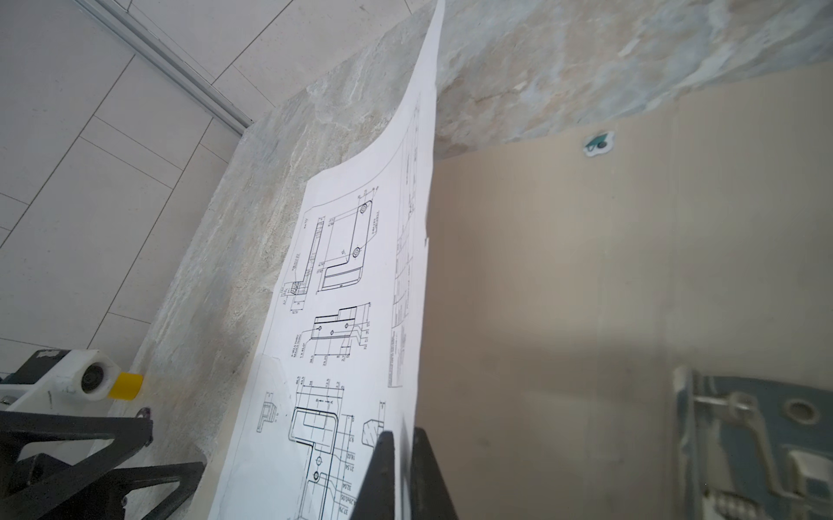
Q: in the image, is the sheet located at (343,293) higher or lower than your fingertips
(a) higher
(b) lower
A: a
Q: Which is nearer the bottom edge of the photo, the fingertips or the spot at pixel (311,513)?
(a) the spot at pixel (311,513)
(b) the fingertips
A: a
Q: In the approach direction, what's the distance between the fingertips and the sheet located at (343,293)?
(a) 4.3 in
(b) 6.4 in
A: a
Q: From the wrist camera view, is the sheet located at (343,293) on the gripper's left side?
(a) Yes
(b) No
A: a
